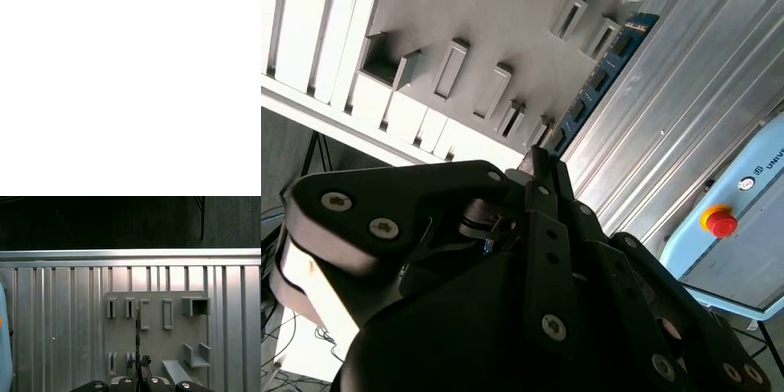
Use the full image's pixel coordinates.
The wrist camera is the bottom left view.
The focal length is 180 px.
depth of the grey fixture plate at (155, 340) 0.358 m
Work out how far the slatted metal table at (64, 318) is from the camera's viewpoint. 0.359 m
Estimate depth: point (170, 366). 0.333 m
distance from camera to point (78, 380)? 0.360 m
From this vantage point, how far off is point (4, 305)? 0.322 m
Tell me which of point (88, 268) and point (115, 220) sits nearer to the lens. point (88, 268)
